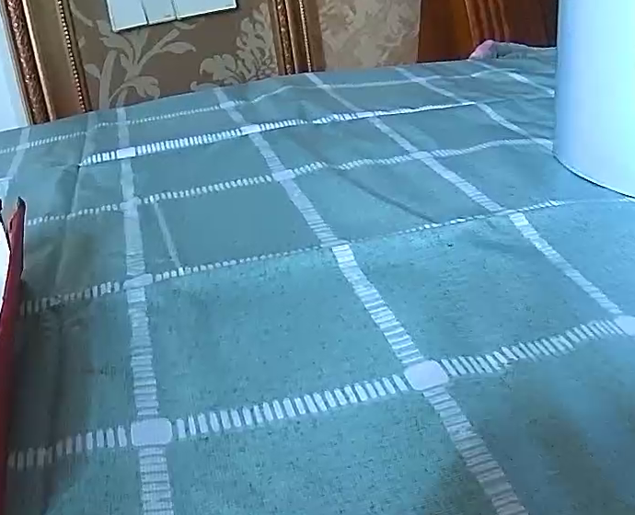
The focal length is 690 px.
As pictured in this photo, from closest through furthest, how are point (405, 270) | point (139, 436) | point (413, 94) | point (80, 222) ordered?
point (139, 436), point (405, 270), point (80, 222), point (413, 94)

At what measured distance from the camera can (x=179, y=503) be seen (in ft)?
0.573

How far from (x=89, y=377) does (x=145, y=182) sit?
0.205 metres

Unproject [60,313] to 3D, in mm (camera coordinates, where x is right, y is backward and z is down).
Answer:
(-108, -275, 22)

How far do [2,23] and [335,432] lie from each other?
74.0cm

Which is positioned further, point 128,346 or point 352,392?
point 128,346

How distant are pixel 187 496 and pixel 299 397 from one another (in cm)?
5.2

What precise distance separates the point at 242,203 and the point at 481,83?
0.328 m

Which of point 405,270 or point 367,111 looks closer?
point 405,270

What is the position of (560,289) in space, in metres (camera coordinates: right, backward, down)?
(0.099, -0.267, 0.010)

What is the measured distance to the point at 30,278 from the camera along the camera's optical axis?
0.308 metres

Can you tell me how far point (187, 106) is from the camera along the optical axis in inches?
22.86

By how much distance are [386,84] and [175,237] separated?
0.335m

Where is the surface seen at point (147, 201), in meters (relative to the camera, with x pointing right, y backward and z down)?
(-0.095, -0.380, -0.033)

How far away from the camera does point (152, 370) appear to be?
233 millimetres

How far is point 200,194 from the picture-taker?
38.4cm

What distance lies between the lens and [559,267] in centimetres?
28.3

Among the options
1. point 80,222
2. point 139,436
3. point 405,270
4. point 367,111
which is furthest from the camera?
point 367,111

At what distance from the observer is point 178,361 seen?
0.237 m

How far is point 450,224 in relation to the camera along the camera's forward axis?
0.323 m

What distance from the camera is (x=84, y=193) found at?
0.407m

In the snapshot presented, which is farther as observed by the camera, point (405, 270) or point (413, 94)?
point (413, 94)

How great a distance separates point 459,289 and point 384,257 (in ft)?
0.132
